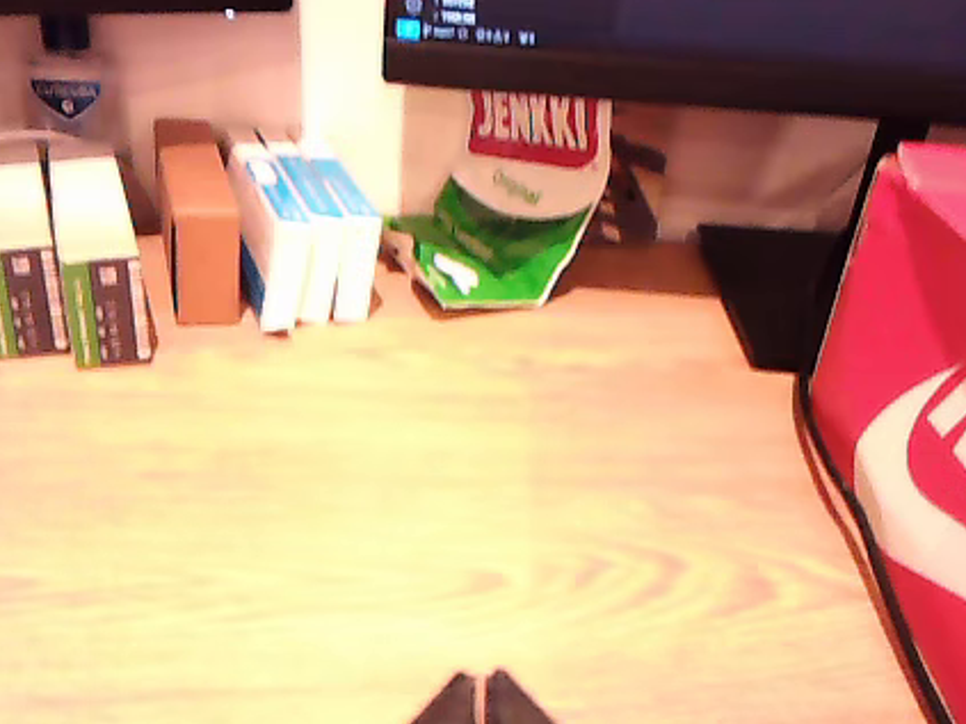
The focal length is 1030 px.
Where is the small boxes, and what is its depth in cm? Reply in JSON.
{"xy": [65, 259], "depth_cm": 41.2}
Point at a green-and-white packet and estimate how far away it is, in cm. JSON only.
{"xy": [503, 213], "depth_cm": 56.2}
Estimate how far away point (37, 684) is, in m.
0.286
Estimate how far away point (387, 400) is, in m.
0.437
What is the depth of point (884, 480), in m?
0.360
